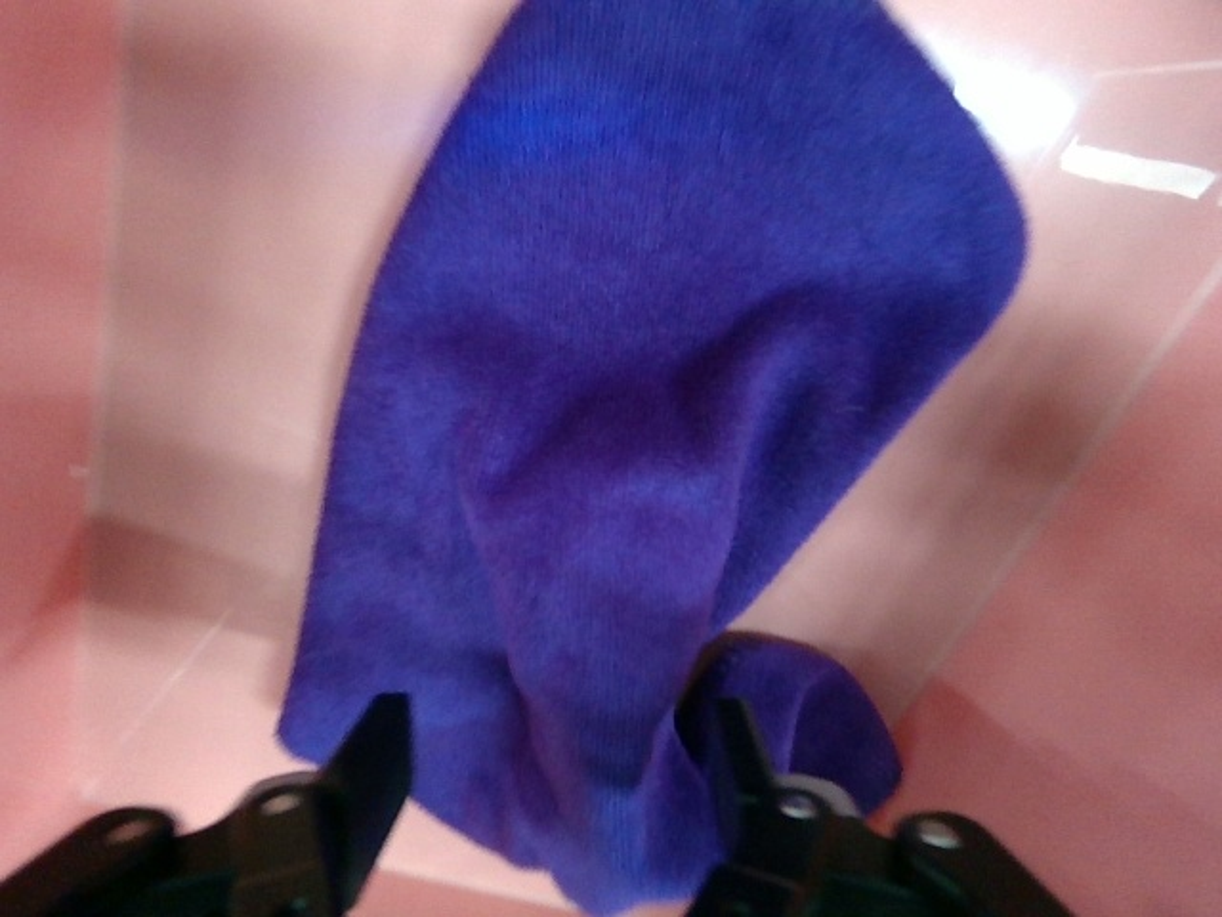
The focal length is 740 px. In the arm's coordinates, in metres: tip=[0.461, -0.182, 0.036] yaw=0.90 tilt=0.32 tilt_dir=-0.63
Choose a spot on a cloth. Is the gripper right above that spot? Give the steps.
Cloth: pixel (650, 383)
Spot straight below the gripper: (567, 730)
Gap right in the image ~ 0.019 m
Gap up in the image ~ 0.073 m
Image right, in the arm's axes = (cos(yaw), sin(yaw)) = (cos(0.90), sin(0.90)) = (0.622, 0.783)
Image up, in the arm's axes = (-sin(yaw), cos(yaw)) = (-0.783, 0.622)
Move = gap right * image right + gap up * image up = 0.019 * (0.622, 0.783) + 0.073 * (-0.783, 0.622) = (-0.045, 0.060) m
Goal = tip + move = (0.461, -0.182) + (-0.045, 0.060) = (0.416, -0.122) m
Length of the move = sqrt((-0.045)**2 + 0.060**2) = 0.075 m
Lined up (within 0.02 m)? 0.075 >= 0.02, so no
